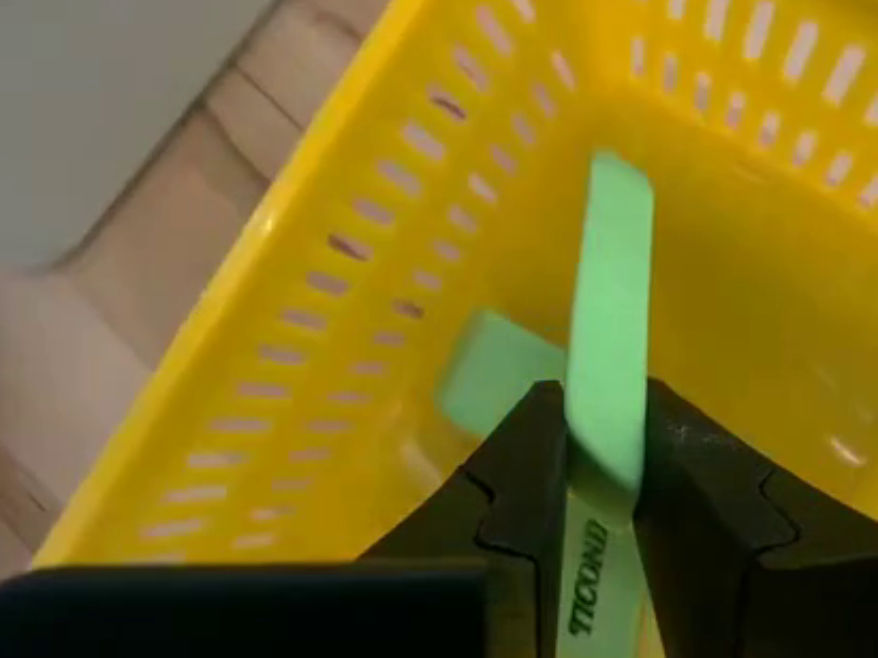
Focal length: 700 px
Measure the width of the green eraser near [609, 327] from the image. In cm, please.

Approximately 1.1 centimeters.

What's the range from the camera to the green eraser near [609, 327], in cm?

It's roughly 10.3 centimeters from the lens.

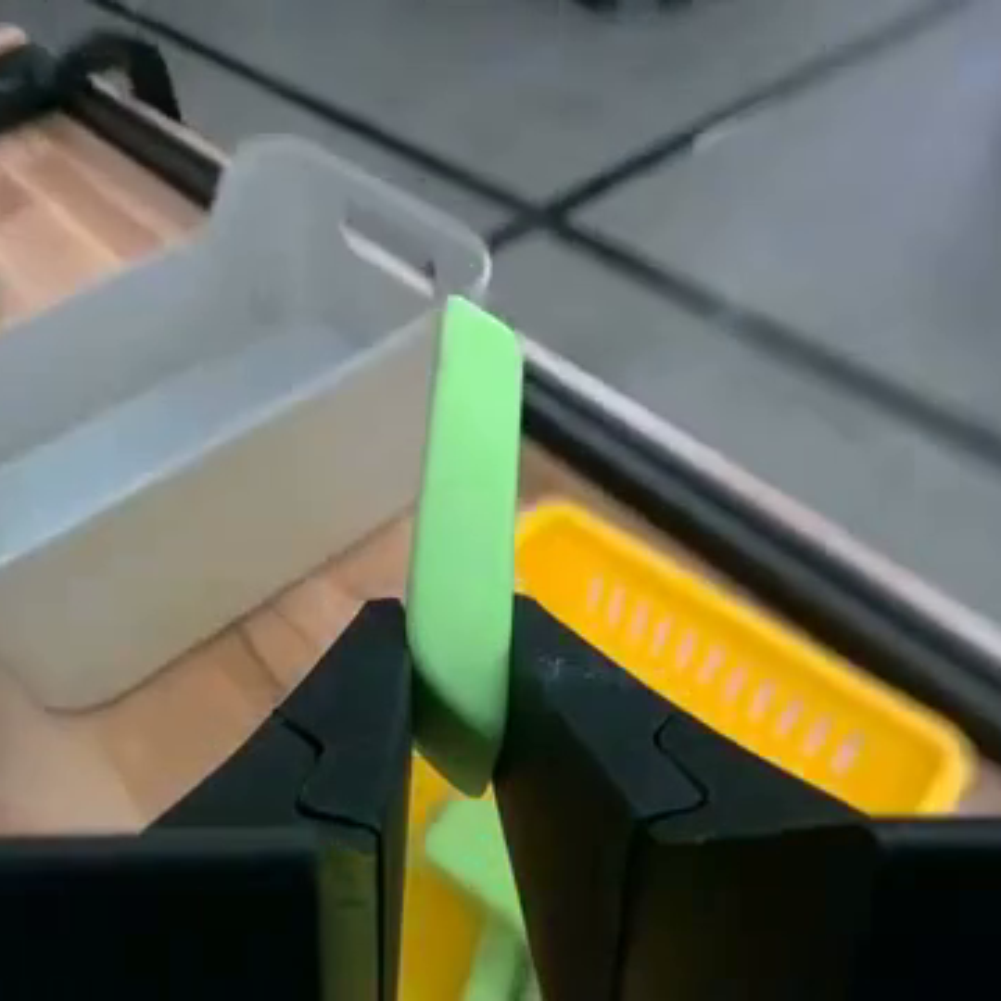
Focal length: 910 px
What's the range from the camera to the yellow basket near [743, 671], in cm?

It's roughly 21.6 centimeters from the lens.

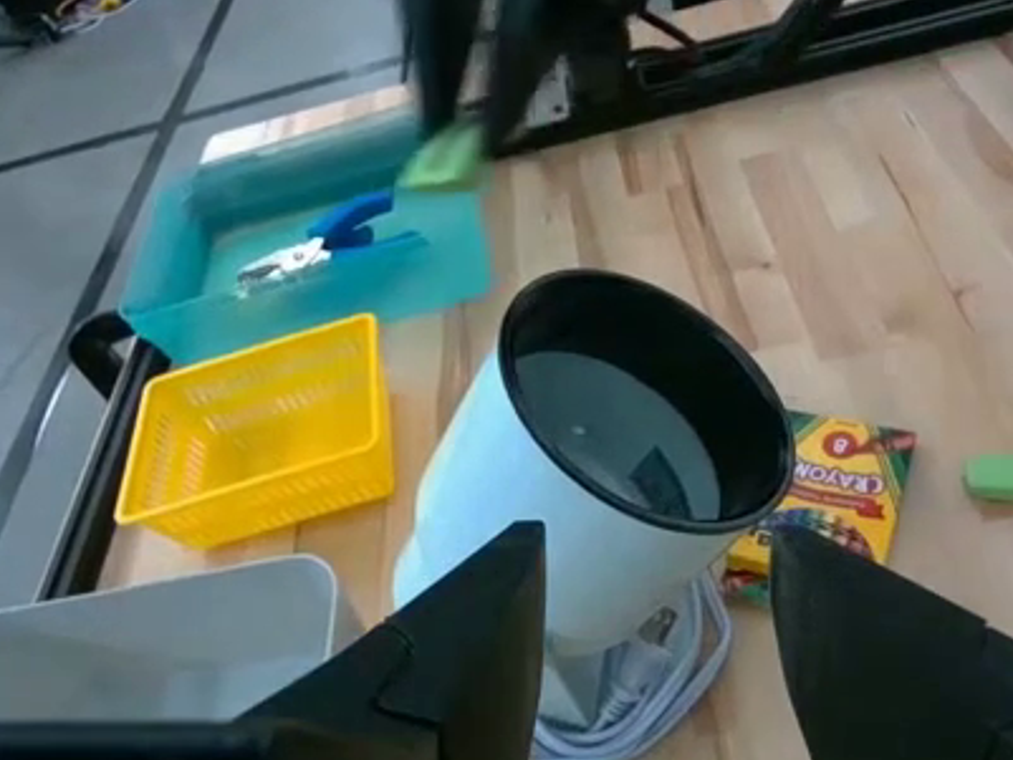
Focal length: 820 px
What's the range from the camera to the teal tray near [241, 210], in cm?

It's roughly 76.6 centimeters from the lens.

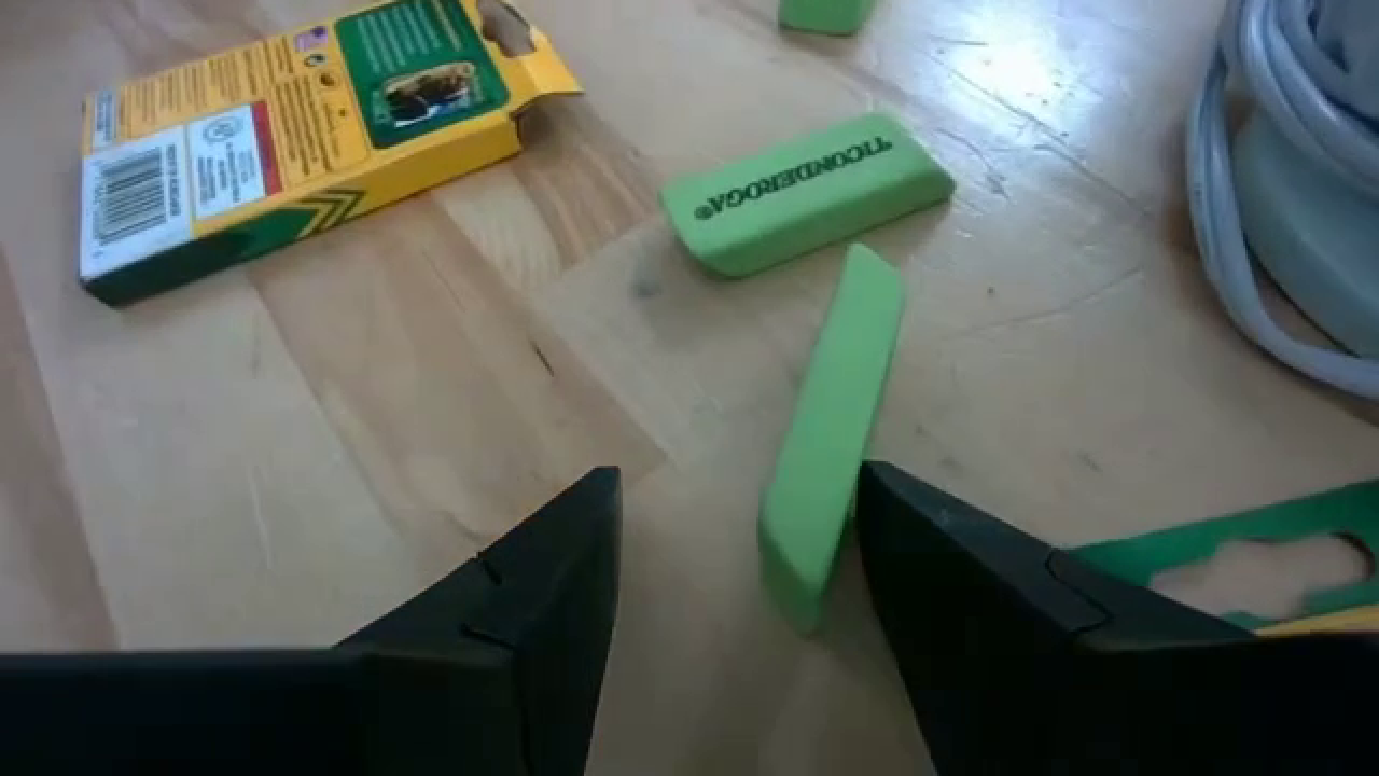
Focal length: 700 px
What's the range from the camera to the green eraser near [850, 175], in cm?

It's roughly 13.5 centimeters from the lens.

